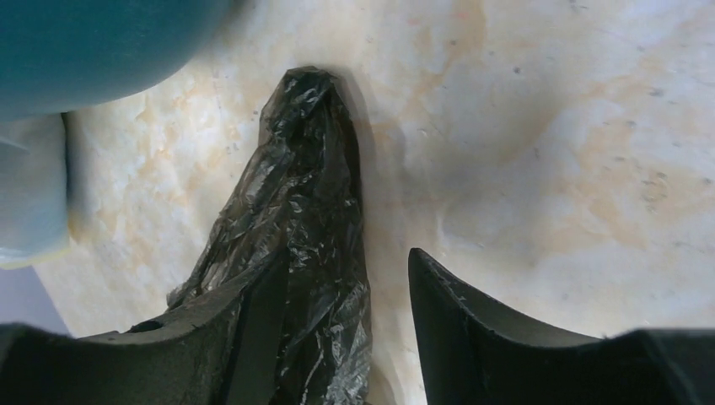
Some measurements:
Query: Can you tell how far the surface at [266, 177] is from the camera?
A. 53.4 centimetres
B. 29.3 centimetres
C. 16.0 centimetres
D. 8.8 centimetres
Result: C. 16.0 centimetres
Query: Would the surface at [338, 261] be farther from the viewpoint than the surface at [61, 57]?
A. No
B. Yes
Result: B. Yes
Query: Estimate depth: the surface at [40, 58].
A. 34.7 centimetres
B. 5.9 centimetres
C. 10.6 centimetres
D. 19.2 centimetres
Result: C. 10.6 centimetres
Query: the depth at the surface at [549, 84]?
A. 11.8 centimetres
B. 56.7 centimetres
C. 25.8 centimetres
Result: A. 11.8 centimetres
